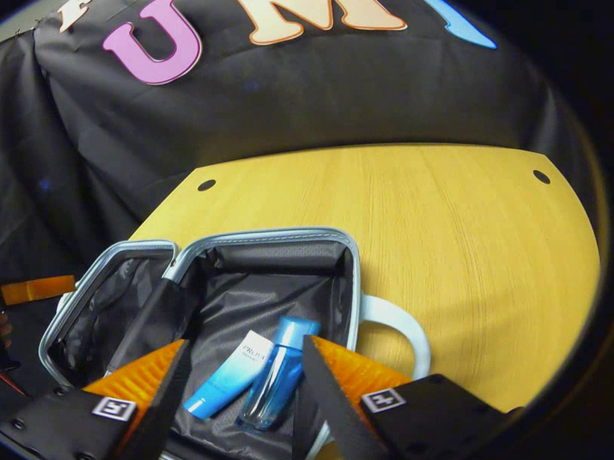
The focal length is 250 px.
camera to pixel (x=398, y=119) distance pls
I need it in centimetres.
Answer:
Approx. 51.4 cm.
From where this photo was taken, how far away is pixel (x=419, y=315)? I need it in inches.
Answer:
Approx. 10.2 in.
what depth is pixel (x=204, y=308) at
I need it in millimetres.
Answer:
Approx. 310 mm.
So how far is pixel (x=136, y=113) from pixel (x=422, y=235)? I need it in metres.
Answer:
Approx. 0.776 m.
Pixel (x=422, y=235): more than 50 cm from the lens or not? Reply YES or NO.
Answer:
NO.
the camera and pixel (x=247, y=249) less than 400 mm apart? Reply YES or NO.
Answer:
YES.
